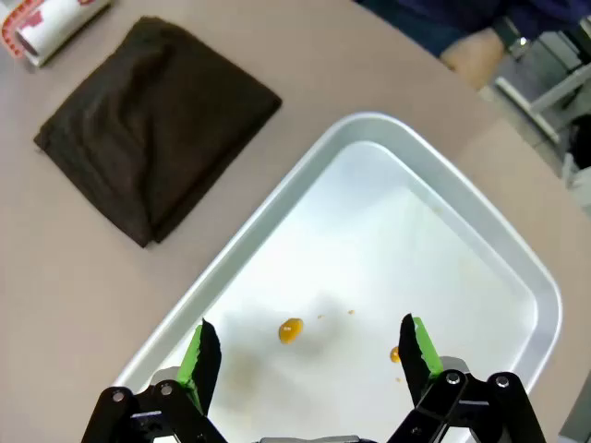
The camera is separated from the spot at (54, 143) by 23.4 centimetres.
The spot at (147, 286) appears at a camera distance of 23.6 centimetres.
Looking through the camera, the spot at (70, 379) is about 21.3 centimetres away.
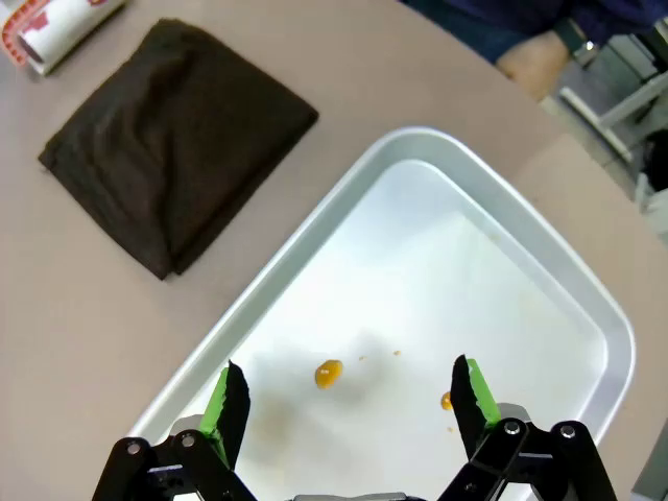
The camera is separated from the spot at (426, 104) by 29.1 centimetres.
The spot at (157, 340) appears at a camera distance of 23.3 centimetres.
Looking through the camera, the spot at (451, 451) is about 24.4 centimetres away.
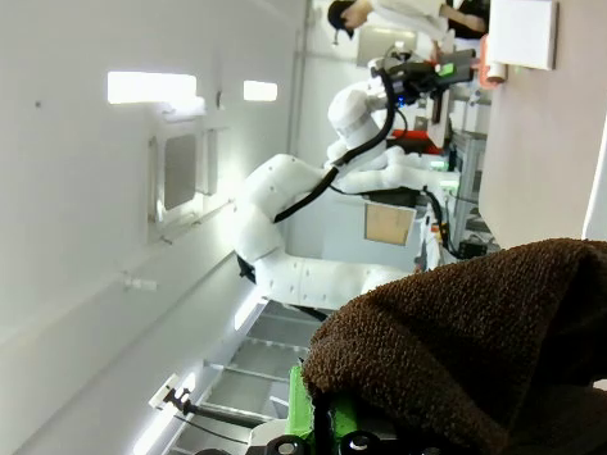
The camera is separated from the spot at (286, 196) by 103.7 centimetres.
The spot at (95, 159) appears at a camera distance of 231.2 centimetres.
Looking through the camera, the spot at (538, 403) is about 12.3 centimetres away.
